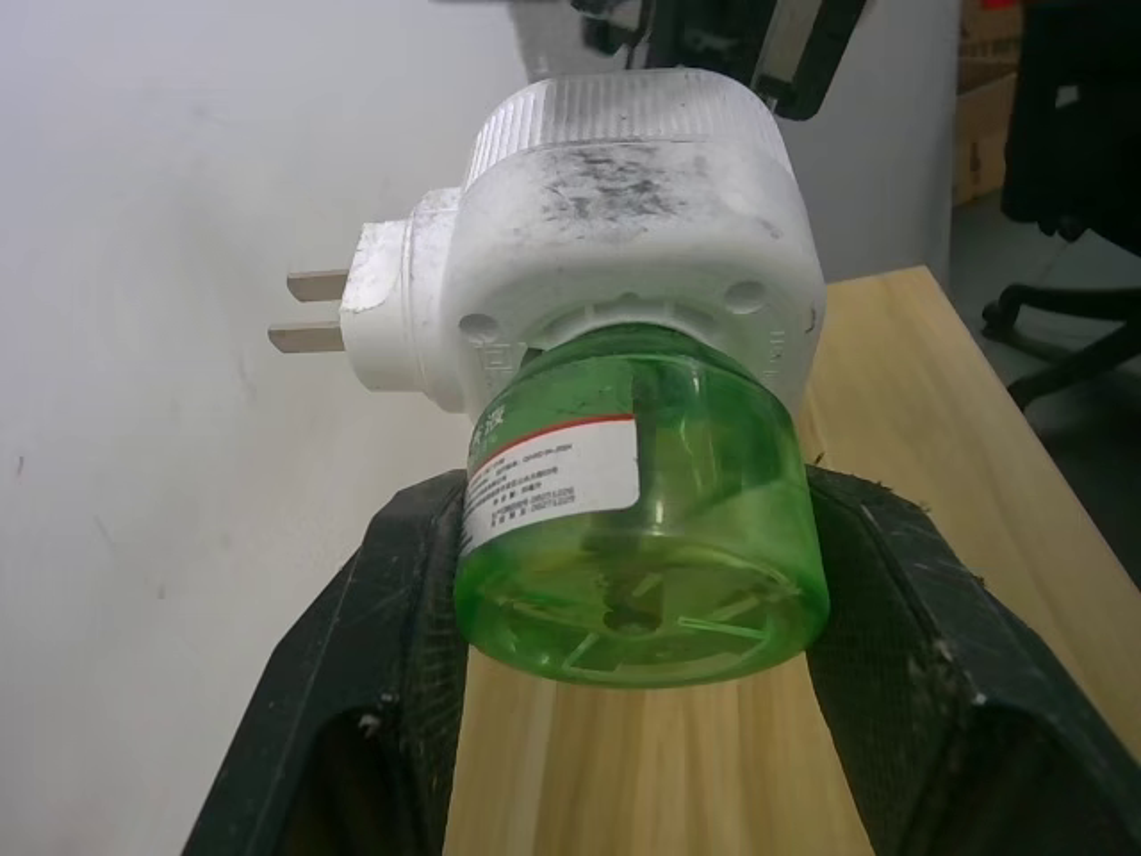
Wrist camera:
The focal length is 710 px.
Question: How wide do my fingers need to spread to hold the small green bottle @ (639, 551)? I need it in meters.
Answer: 0.038 m

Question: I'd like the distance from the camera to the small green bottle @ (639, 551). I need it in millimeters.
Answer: 67 mm

